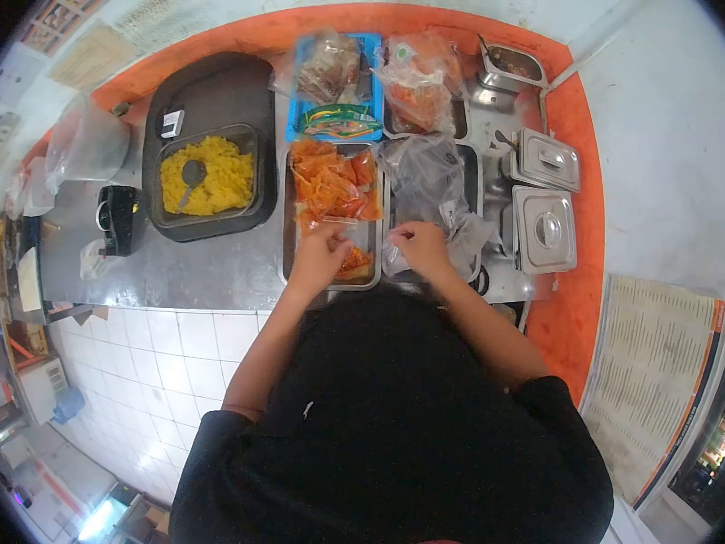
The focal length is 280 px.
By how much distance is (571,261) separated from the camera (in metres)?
0.493

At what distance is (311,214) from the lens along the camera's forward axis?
0.565 m

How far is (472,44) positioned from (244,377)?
92.0cm

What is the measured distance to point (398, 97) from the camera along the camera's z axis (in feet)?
1.523

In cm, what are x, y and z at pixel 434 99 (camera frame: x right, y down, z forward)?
(13.5, -32.8, 44.1)

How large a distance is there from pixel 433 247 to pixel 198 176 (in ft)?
1.659

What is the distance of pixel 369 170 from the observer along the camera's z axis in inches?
21.72

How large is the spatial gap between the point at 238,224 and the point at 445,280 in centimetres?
45.7

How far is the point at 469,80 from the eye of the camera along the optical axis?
1.912 ft

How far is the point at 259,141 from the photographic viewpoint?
21.35 inches

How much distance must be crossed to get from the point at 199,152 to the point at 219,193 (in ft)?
0.423

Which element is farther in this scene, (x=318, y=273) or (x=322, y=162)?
(x=322, y=162)

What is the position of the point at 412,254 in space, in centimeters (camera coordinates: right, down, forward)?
(8.1, -2.8, 44.3)

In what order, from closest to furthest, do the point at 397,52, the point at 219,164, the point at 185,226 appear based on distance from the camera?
1. the point at 397,52
2. the point at 219,164
3. the point at 185,226

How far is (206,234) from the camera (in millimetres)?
574

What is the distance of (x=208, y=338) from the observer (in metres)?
1.499

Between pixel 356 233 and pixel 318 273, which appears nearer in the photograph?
pixel 318 273

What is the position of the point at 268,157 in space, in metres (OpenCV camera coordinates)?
(-0.211, -0.254, 0.555)

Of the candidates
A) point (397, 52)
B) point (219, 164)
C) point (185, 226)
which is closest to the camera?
point (397, 52)

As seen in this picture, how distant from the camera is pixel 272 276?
1.952ft

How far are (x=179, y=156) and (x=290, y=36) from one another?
1.287ft

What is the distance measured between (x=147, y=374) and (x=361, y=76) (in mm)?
2331

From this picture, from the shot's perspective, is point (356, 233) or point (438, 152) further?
point (356, 233)
